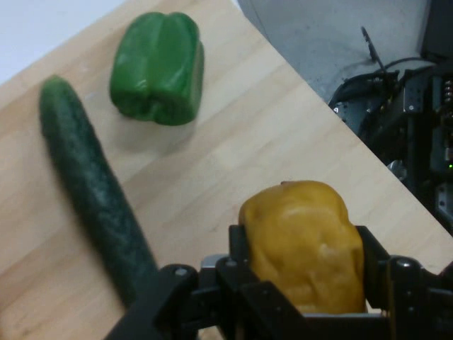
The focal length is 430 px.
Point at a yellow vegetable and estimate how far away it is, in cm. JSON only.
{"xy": [303, 245], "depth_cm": 15.9}
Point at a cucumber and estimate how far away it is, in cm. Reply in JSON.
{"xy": [88, 188], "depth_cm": 31.4}
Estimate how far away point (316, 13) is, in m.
1.244
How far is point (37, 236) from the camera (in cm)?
33.9
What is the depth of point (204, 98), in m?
0.375
